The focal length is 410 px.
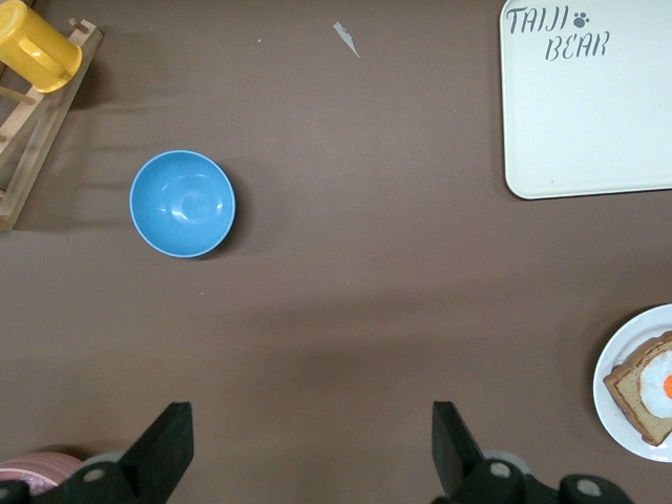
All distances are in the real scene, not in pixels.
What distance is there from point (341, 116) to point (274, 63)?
11.2 centimetres

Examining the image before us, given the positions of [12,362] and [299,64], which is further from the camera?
[12,362]

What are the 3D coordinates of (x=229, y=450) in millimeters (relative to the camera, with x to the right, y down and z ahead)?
(-162, 286, 595)

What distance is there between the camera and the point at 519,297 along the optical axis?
0.563 metres

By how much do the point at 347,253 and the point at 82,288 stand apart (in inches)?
14.95

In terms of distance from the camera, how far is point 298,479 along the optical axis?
597 millimetres

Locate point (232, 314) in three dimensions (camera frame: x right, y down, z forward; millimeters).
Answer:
(-151, 81, 574)

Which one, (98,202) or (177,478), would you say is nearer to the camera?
(177,478)

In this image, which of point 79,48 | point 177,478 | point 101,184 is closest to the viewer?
point 177,478

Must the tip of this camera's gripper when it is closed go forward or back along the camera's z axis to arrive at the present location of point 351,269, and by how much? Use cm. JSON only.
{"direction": "forward", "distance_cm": 39.9}

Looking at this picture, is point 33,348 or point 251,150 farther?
point 33,348

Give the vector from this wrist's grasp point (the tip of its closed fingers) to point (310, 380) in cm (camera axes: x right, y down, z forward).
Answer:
(-3.1, 11.5, 41.7)

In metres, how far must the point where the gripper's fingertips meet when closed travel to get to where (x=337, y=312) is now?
0.406

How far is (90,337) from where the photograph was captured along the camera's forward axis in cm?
58.1

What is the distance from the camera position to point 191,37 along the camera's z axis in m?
0.535

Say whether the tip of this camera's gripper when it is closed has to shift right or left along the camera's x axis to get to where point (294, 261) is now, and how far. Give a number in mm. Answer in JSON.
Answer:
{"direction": "left", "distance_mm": 52}

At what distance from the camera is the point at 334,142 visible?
0.546 metres

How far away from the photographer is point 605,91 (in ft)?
1.742

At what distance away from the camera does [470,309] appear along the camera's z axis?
0.566m

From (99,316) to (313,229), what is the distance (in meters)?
0.333

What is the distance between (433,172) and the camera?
547 millimetres

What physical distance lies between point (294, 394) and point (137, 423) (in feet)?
0.782

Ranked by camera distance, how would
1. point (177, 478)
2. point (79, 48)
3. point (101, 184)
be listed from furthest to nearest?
1. point (101, 184)
2. point (79, 48)
3. point (177, 478)

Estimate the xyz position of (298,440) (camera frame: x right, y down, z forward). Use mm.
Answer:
(-59, 268, 591)

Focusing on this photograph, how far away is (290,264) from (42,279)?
35.6cm

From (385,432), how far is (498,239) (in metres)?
0.316

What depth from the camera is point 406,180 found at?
54.9 cm
